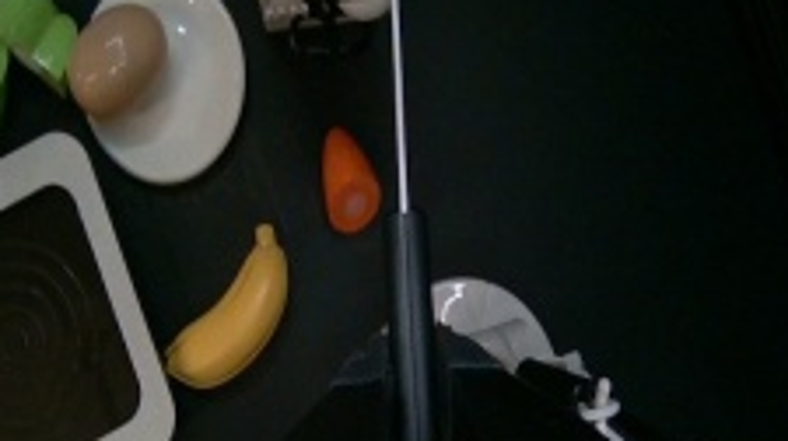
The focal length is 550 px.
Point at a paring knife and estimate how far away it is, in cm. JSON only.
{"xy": [404, 337], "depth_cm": 11.8}
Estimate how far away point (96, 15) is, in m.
0.31
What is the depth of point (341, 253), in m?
0.36
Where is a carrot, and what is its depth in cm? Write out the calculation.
Pixel: (355, 183)
Edges: (323, 180), (376, 180)
Span in pixels = 376 - 323 = 53 px
True span ≈ 3.2 cm
Distance = focal length · true span / span in pixels = 550 · 3.2 / 53 = 33.2 cm
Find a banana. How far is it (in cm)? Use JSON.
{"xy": [229, 313], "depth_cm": 32.5}
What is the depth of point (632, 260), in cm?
38.8
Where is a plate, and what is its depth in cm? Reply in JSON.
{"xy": [204, 85], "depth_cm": 33.9}
